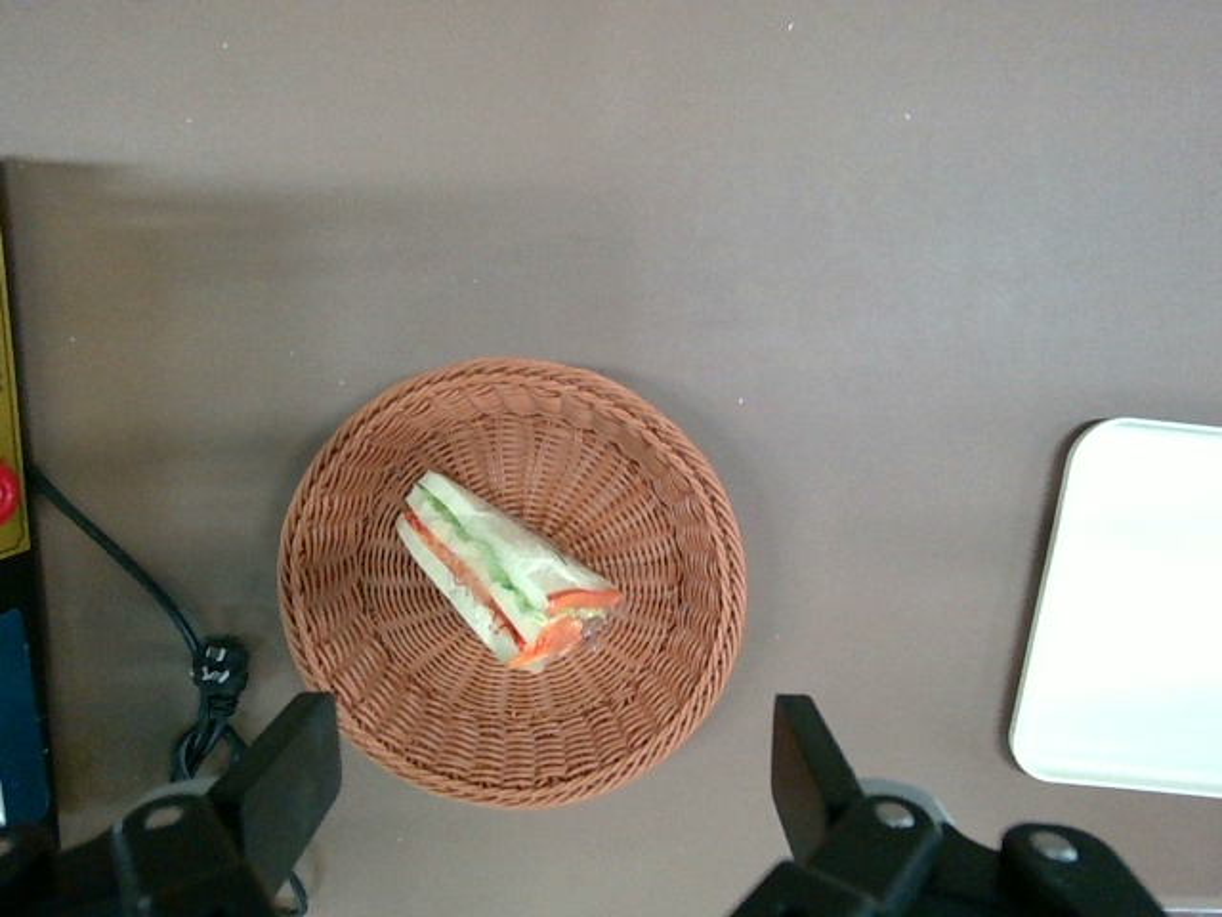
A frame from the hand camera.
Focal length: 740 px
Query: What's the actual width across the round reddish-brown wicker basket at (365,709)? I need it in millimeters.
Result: The true width of the round reddish-brown wicker basket at (365,709) is 293 mm.
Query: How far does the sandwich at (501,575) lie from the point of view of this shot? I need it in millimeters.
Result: The sandwich at (501,575) is at a depth of 415 mm.
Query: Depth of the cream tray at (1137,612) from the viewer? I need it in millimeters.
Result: The cream tray at (1137,612) sits 514 mm from the camera.
